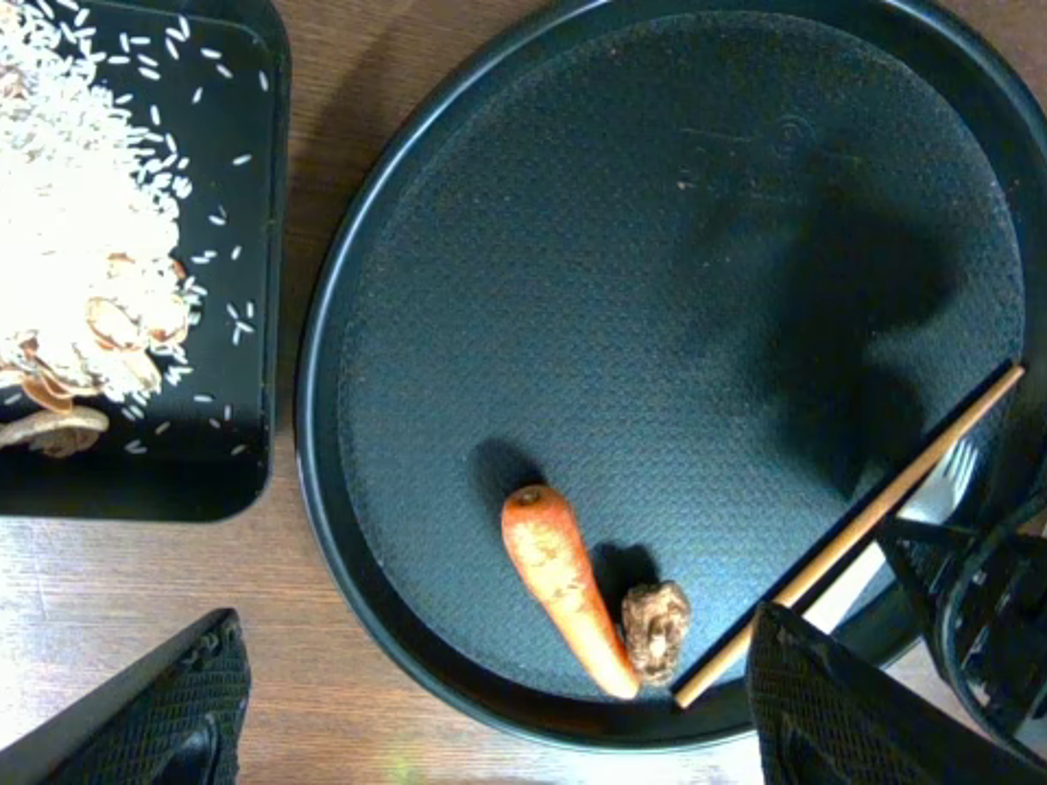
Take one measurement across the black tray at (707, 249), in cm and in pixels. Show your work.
True size: about 34.8 cm
Opposite edges: (355, 611), (1000, 60)
Size in the image = sqrt((1000 - 355)^2 + (611 - 60)^2) = 848 px
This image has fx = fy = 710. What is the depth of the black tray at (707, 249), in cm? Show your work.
Distance from the camera = focal length * true size / size in the image = 710 * 34.8 / 848 = 29.1 cm
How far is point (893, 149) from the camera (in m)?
0.302
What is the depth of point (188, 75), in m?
0.250
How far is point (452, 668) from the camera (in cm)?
33.5
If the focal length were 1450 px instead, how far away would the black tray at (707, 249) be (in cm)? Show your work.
Distance from the camera = focal length * true size / size in the image = 1450 * 34.8 / 848 = 59.5 cm
